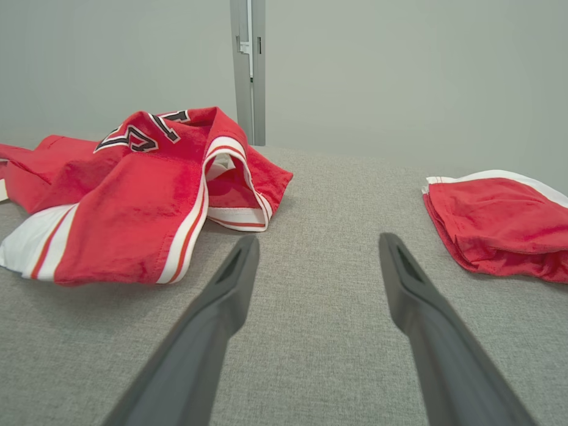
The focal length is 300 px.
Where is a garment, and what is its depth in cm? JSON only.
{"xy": [121, 194], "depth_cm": 21.9}
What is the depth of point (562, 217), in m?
0.288
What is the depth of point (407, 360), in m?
0.203
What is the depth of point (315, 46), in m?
0.700
